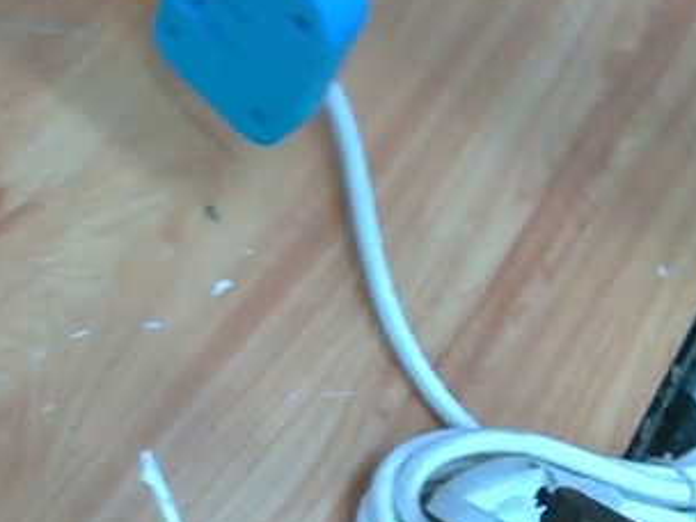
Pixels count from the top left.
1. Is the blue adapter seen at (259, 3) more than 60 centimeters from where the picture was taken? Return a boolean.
False
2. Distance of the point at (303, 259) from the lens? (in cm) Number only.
32.0
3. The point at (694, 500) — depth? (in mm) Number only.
301
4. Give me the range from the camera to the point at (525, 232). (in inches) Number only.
14.1
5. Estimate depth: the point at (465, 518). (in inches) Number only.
10.6
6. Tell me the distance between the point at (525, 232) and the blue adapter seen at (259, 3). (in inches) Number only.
5.4
